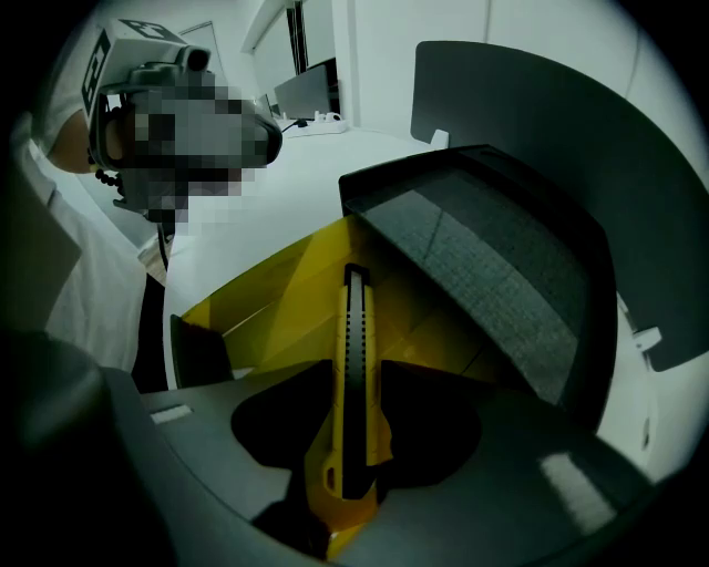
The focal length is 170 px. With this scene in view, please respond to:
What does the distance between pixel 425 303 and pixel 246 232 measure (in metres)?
0.235

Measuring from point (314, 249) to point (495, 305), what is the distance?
5.02 inches

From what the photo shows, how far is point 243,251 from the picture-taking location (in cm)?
18.1

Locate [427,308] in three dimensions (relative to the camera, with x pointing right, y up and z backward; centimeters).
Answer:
(5.7, -2.3, -12.9)

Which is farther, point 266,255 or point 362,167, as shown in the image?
point 362,167

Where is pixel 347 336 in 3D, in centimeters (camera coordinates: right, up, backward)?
(-0.6, -3.8, -11.0)

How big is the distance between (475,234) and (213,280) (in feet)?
0.850

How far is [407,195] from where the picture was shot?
123 mm

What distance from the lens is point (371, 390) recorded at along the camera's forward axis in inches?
3.78

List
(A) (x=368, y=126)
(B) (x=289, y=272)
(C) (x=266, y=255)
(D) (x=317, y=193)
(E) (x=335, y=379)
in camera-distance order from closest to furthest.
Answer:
(E) (x=335, y=379)
(B) (x=289, y=272)
(C) (x=266, y=255)
(D) (x=317, y=193)
(A) (x=368, y=126)

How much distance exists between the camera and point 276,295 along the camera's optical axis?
0.139 metres

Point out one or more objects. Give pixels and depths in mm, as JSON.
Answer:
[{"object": "yellow utility knife", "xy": [355, 377], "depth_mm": 100}]

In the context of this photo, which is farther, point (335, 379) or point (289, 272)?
point (289, 272)

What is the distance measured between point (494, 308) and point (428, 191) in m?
0.106

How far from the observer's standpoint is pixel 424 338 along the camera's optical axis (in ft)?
0.387

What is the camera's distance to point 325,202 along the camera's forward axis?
22.0 centimetres

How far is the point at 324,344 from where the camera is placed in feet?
0.404

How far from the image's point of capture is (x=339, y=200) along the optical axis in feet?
0.720
